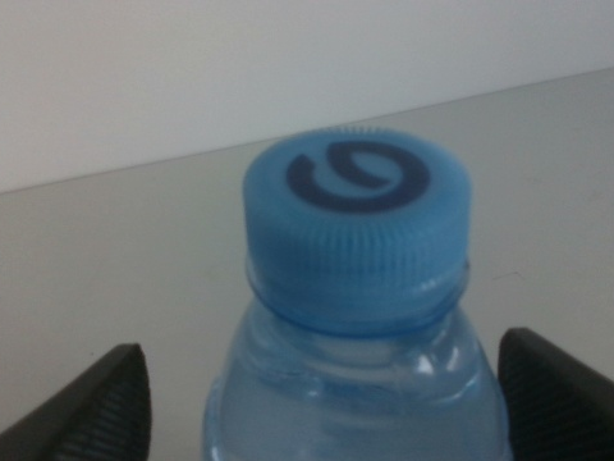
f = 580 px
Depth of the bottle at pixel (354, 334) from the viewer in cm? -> 28.3
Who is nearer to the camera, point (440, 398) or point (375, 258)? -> point (440, 398)
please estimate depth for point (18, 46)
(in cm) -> 34.2
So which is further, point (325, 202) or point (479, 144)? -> point (479, 144)
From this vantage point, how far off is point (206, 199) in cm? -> 38.6
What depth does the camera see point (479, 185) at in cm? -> 39.6
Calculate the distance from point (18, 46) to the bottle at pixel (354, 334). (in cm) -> 25.7
